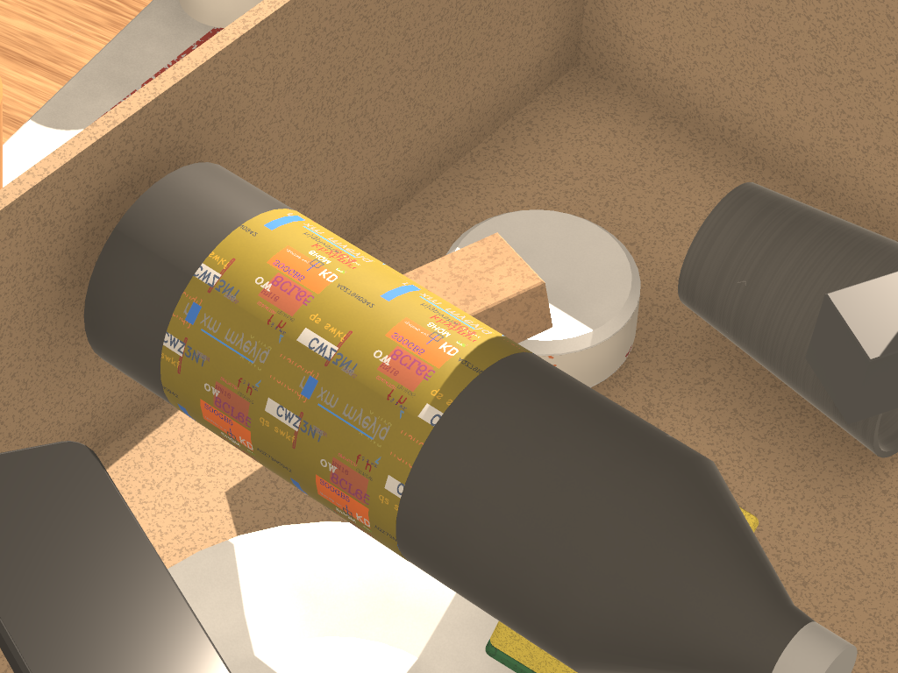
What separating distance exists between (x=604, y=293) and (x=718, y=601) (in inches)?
10.01

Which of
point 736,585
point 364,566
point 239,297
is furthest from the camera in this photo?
point 364,566

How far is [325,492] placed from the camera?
981mm

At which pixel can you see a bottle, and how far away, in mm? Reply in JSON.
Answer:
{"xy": [441, 437], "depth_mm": 944}

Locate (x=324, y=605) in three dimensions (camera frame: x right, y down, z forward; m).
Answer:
(-0.048, 0.105, 1.061)

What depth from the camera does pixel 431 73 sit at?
118.4 cm

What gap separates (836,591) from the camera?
1084 mm

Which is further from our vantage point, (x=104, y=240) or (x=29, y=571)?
(x=104, y=240)

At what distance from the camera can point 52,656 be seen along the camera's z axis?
3.003 feet

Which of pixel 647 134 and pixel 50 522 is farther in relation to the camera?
pixel 647 134

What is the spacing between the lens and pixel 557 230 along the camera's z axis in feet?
3.833

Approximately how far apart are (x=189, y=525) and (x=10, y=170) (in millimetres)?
227

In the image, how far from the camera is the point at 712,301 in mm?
1128

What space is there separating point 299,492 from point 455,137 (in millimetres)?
207

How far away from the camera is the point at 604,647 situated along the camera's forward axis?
92.6 cm

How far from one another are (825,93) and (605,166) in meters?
0.111

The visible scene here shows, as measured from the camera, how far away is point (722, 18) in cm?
121.2

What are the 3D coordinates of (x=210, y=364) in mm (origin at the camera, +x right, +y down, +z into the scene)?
(-87, 10, 991)
